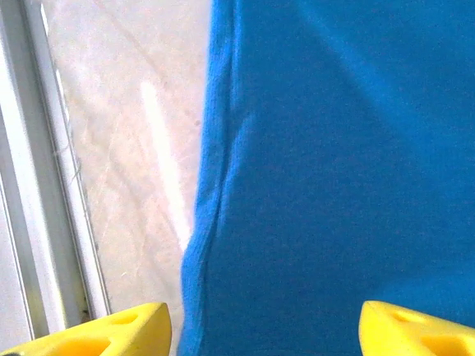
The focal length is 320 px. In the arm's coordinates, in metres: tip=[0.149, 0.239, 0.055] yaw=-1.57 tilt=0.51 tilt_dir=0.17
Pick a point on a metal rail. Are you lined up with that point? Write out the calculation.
Metal rail: at (41, 205)
Spot straight below the gripper: (272, 286)
Offset right in the image ≈ -0.112 m
Offset up in the image ≈ 0.035 m
Image right, in the arm's axes = (cos(yaw), sin(yaw)) = (cos(-1.57), sin(-1.57)) = (0.001, -1.000)
Image up, in the arm's axes = (-sin(yaw), cos(yaw)) = (1.000, 0.001)
Move = offset right × image right + offset up × image up = -0.112 × (0.001, -1.000) + 0.035 × (1.000, 0.001) = (0.035, 0.112) m
Goal = tip + move = (0.149, 0.239) + (0.035, 0.112) = (0.184, 0.351) m
Length of the move = √(0.035² + 0.112²) = 0.117 m
Lined up (within 0.02 m)? 0.117 ≥ 0.02, so no
